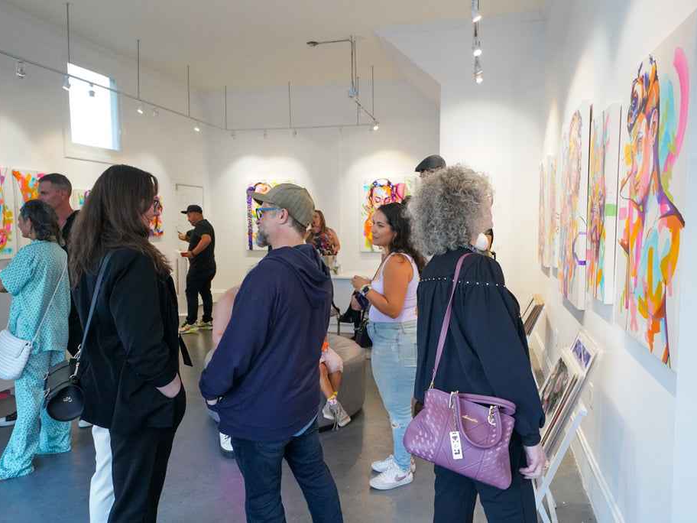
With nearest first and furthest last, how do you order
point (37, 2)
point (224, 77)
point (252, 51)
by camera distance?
point (37, 2)
point (252, 51)
point (224, 77)

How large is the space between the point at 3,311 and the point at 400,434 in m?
4.06

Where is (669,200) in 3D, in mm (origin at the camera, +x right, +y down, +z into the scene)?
(1043, -197, 1527)

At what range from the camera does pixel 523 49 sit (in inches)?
218

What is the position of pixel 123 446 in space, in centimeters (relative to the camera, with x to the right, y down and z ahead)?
(-88, 73, 191)

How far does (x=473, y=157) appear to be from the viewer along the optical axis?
5746 mm

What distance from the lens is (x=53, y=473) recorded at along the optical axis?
3241 millimetres

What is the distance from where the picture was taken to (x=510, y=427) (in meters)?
1.44

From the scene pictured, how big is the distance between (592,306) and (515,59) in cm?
384

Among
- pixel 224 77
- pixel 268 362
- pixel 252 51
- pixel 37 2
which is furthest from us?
pixel 224 77

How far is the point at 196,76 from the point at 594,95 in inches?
277

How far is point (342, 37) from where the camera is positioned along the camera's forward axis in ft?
21.1

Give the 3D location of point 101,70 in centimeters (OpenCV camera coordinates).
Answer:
(-344, -266, 677)

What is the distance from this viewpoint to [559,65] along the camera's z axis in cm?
441

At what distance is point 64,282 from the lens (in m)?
3.34

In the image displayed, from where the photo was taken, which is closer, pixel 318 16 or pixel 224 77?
pixel 318 16

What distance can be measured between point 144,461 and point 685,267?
1968mm

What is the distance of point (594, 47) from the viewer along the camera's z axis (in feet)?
9.68

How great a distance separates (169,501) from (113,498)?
903mm

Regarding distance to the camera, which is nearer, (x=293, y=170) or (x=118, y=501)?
(x=118, y=501)

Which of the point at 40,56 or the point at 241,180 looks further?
the point at 241,180

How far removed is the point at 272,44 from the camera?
668 cm

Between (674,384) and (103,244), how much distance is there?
2.12 meters
